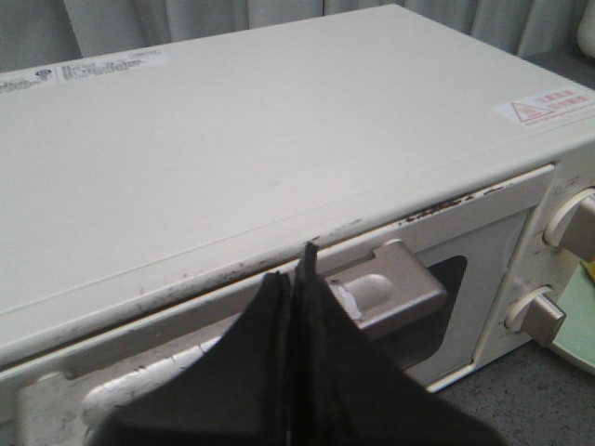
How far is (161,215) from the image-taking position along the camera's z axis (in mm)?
163

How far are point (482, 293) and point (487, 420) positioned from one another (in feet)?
0.36

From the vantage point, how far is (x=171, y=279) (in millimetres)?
139

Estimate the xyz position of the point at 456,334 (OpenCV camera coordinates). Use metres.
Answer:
(0.093, 0.078, 0.270)

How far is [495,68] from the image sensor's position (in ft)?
0.85

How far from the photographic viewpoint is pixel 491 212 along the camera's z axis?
0.20m

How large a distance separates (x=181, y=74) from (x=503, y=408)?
298mm

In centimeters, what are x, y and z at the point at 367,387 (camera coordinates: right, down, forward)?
(1.0, 2.7, 6.7)

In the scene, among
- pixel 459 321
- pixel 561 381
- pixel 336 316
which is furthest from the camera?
pixel 561 381

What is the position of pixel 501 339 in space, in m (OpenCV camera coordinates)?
(0.131, 0.088, 0.295)

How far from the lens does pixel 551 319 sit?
26.2 centimetres

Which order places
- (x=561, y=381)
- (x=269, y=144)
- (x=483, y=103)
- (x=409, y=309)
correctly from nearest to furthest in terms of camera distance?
(x=409, y=309) < (x=269, y=144) < (x=483, y=103) < (x=561, y=381)

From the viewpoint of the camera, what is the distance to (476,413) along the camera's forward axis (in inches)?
12.05

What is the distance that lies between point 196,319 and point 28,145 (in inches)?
4.95

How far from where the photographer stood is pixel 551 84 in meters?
0.24

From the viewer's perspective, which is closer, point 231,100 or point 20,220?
point 20,220

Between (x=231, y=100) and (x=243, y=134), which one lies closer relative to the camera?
(x=243, y=134)

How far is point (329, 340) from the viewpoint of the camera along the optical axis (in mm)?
83

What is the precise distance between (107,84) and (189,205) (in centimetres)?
12.9

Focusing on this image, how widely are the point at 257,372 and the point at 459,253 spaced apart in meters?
0.16

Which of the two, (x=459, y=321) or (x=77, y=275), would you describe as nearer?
(x=77, y=275)

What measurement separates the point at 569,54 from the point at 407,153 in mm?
745

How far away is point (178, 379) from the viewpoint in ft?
0.22
